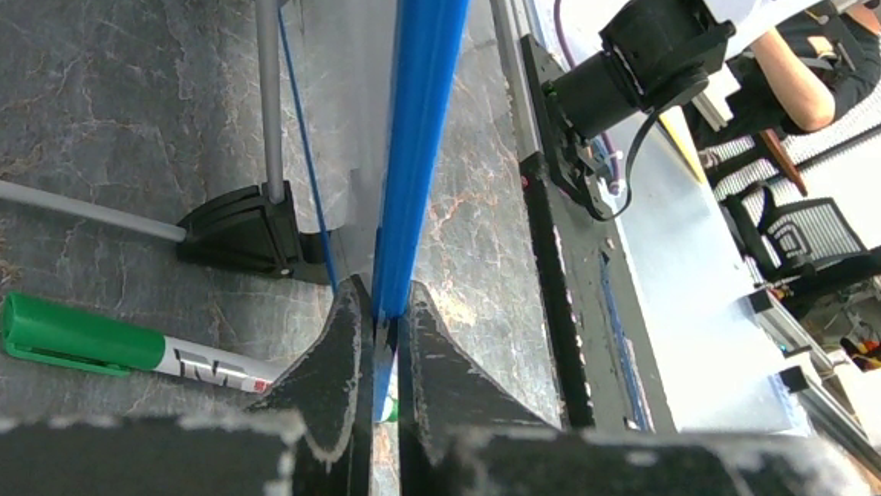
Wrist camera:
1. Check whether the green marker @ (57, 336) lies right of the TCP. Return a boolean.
false
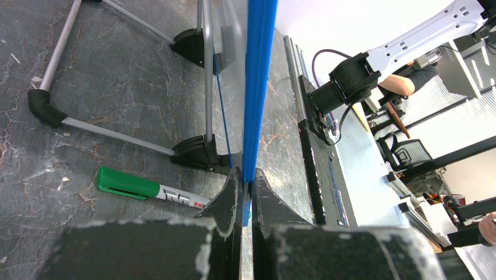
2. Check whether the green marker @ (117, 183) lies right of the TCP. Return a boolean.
false
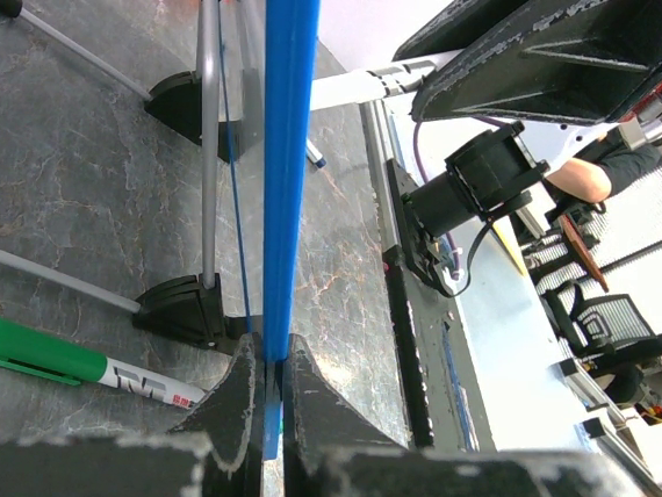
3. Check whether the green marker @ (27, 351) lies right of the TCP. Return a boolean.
false
